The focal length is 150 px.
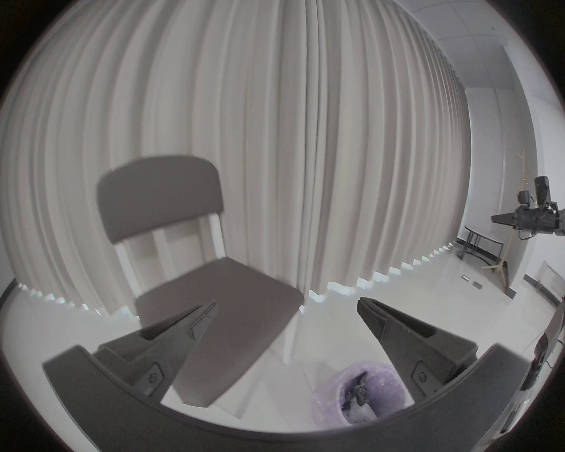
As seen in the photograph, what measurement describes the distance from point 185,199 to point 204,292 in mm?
289

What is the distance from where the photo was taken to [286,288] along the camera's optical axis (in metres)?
0.42

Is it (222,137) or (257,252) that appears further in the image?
(257,252)

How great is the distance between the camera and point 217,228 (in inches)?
22.39

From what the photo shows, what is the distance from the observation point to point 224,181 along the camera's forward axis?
21.82 inches

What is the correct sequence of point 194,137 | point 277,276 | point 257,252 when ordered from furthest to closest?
point 277,276, point 257,252, point 194,137

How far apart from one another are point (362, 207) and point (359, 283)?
62.4cm

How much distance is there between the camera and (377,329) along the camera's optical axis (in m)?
0.07

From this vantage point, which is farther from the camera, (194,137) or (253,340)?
(194,137)

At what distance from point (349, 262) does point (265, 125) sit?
35.44 inches

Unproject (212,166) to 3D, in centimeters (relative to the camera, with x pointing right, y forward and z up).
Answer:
(-24.9, 49.1, 21.3)

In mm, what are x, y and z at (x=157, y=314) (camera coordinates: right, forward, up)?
(-309, 278, -217)

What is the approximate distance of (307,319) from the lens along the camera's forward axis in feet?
2.58

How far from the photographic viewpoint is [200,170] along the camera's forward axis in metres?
0.46

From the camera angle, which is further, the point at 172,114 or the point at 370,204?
the point at 370,204

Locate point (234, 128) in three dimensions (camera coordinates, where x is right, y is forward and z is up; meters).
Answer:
(-0.190, 0.525, 0.391)

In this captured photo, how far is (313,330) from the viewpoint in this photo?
0.72 meters

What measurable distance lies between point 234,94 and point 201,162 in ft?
1.03

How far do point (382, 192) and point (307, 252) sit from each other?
0.61 metres

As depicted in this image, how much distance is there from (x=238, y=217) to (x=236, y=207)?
0.05 m

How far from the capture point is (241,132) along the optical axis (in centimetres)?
55.7

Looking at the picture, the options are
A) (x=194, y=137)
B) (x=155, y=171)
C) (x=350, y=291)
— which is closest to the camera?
(x=155, y=171)

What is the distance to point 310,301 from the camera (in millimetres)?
928
